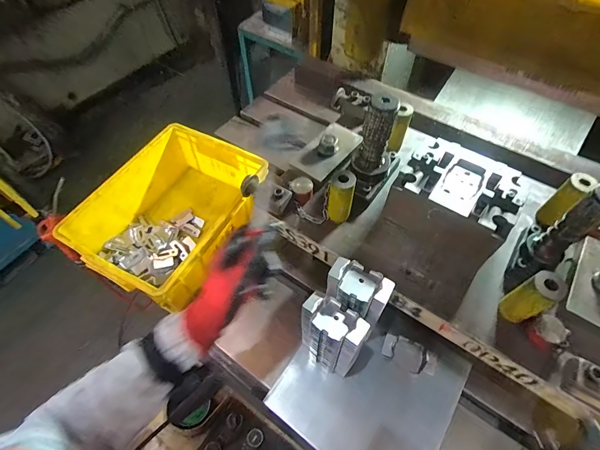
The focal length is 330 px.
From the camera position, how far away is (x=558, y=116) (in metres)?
1.055

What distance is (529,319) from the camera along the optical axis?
475mm

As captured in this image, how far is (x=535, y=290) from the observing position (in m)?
0.430

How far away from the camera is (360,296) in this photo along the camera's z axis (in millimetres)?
476

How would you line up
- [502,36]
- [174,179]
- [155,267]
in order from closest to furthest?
[502,36]
[155,267]
[174,179]

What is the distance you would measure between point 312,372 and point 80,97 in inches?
99.42

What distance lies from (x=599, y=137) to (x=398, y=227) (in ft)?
2.857

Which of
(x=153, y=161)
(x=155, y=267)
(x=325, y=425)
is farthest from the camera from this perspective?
(x=153, y=161)

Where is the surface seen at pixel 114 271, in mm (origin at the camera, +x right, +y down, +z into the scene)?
(-310, 78, 554)

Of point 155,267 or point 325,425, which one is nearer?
point 325,425

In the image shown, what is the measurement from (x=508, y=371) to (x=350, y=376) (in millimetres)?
240

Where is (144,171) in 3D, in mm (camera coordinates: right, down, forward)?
(-327, -113, 696)

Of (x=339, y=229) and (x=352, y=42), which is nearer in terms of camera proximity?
(x=352, y=42)

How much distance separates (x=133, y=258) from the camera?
2.120 ft

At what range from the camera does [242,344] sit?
619 mm

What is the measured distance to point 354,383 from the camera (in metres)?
0.570

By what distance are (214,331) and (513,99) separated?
1.221 meters

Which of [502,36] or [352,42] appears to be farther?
[352,42]

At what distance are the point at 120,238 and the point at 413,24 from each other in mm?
664

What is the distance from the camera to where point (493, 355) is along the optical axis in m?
0.487

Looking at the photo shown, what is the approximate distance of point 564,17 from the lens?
244mm

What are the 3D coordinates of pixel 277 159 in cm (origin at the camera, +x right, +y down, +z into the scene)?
(-5.8, -16.6, 84.7)

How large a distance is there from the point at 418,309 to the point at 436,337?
10.8cm
